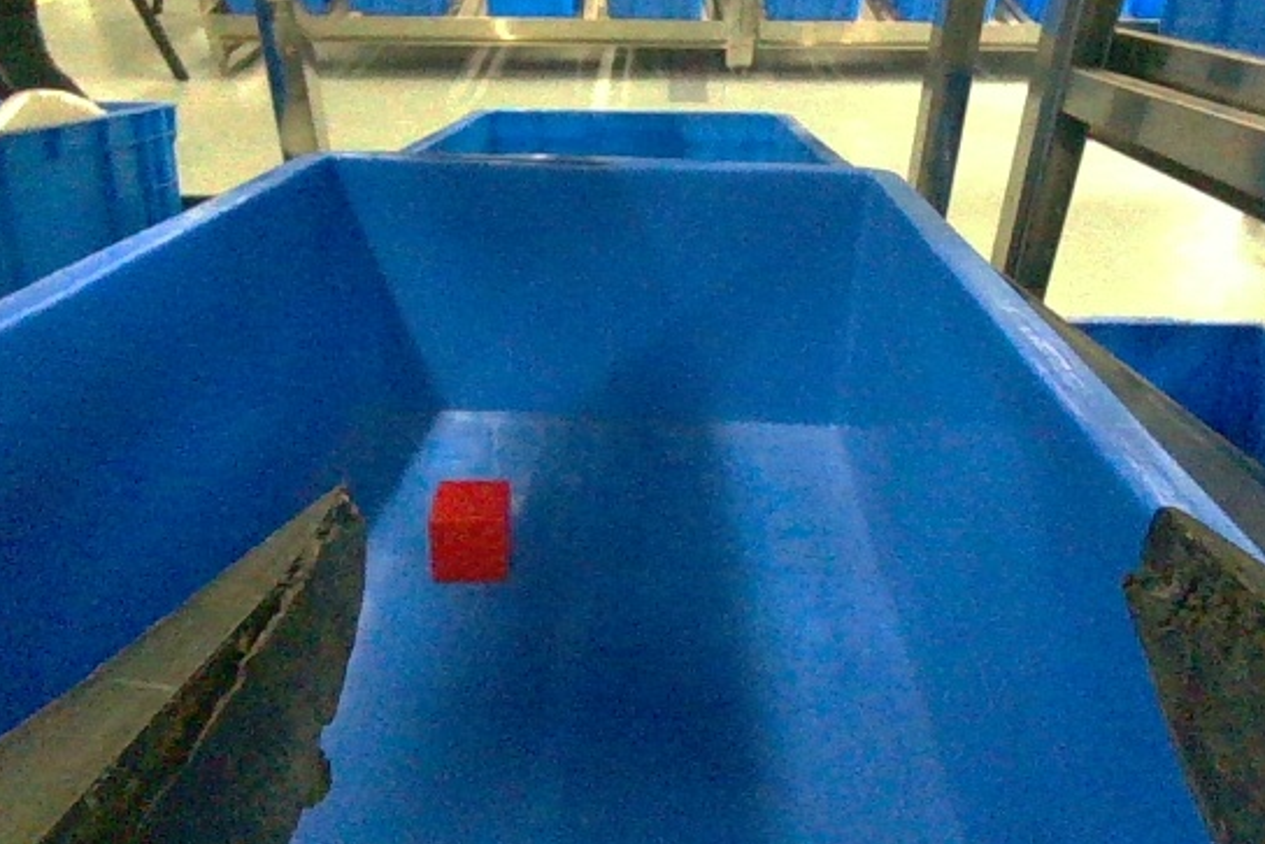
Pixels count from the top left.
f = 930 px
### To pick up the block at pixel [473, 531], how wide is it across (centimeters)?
~3.9 cm.

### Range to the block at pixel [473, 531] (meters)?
~0.436 m.

